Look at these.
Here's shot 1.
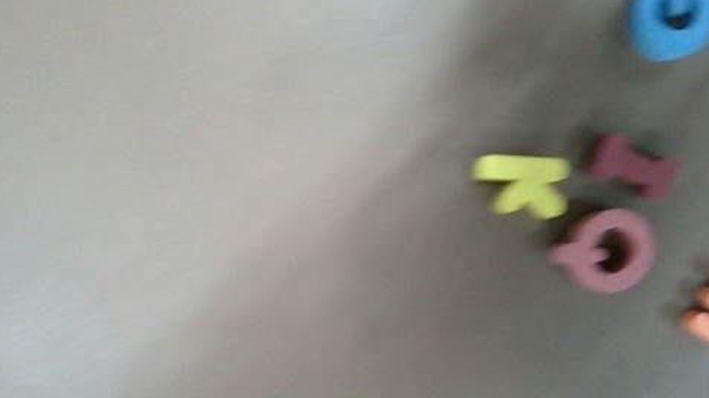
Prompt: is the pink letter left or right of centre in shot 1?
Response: right

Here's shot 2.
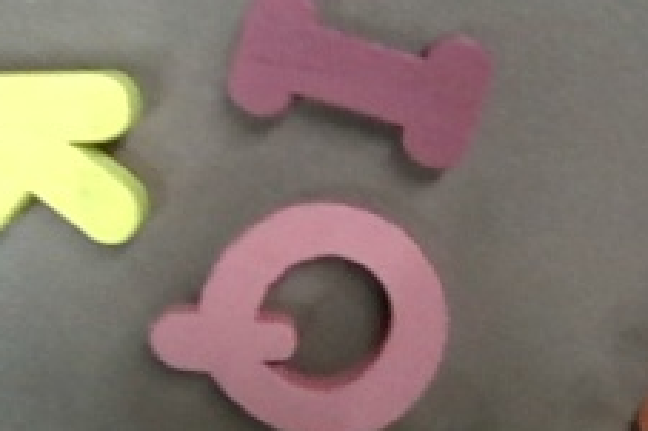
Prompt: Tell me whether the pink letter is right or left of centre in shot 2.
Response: left

